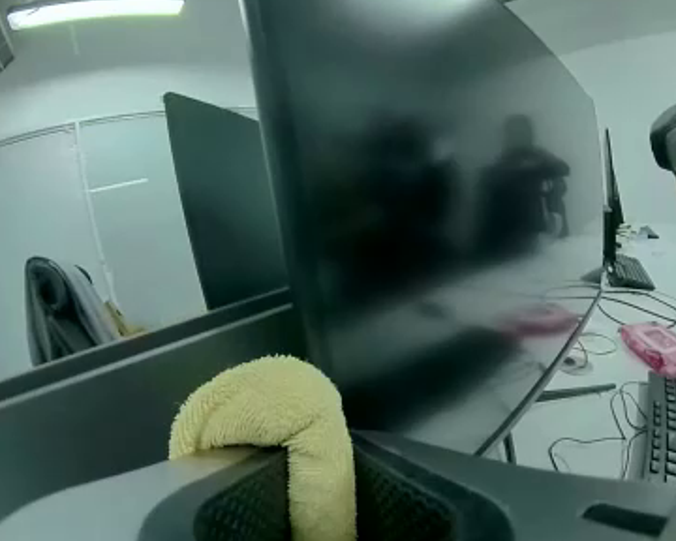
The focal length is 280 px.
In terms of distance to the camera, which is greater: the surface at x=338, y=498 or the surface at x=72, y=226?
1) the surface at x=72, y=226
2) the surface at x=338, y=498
1)
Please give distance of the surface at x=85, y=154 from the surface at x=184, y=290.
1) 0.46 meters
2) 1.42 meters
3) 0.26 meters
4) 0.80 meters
2)
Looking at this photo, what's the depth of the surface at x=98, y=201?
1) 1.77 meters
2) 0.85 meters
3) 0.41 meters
1)
